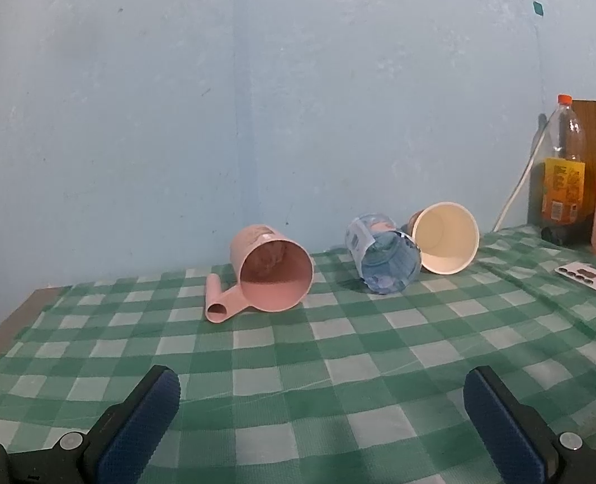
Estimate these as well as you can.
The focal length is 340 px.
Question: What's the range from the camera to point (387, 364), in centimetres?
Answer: 23.9 cm

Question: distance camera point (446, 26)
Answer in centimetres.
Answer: 44.0 cm

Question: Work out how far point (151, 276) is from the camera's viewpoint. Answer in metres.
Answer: 0.439 m

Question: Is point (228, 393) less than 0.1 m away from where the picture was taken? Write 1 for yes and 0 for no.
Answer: 0

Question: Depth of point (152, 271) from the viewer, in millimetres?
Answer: 458 mm

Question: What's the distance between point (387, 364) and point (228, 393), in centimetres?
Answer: 11.8 cm

